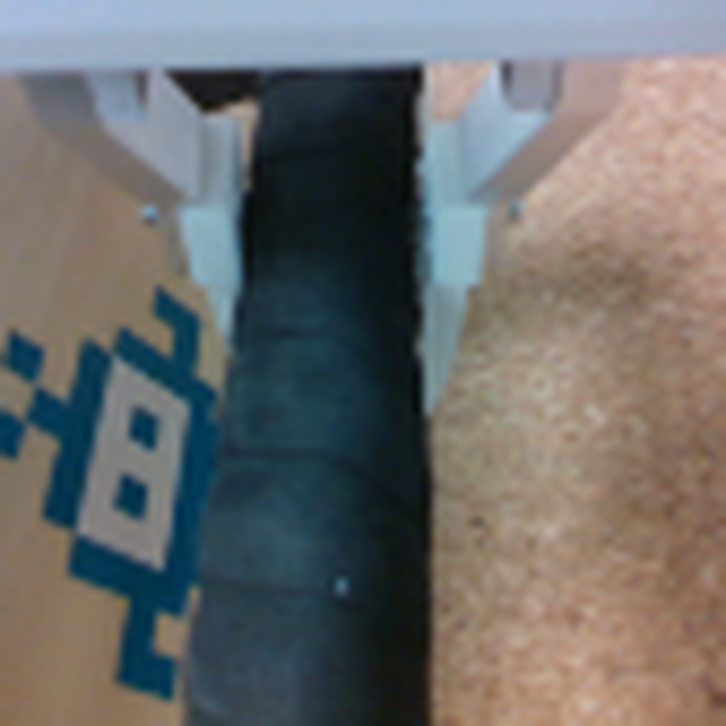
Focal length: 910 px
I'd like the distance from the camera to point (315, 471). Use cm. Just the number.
13.2
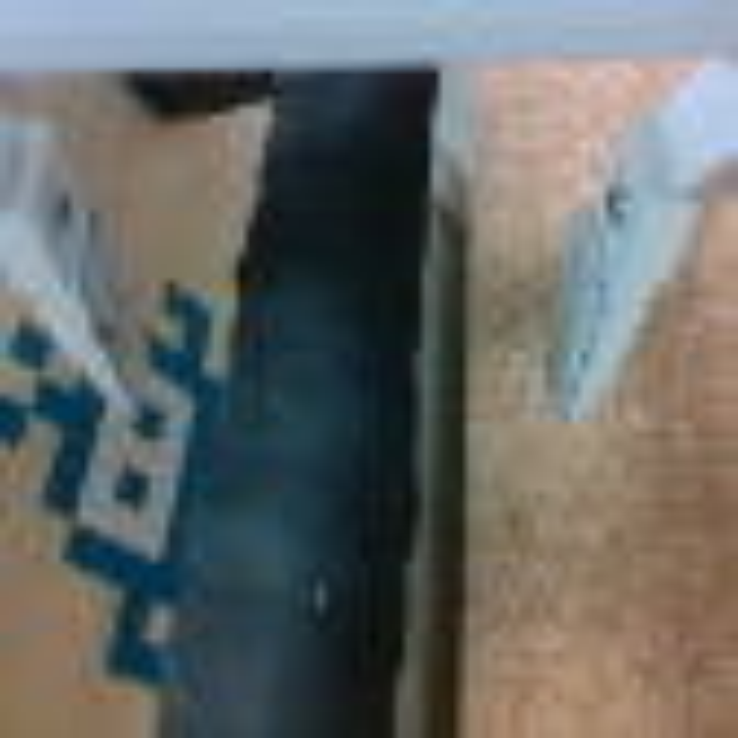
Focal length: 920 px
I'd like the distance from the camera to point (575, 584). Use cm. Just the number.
25.9
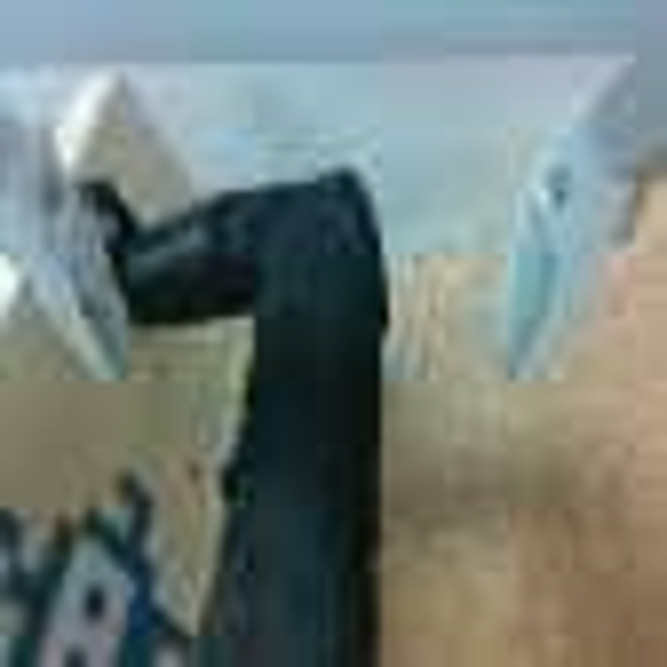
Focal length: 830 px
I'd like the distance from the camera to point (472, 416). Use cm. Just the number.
34.7
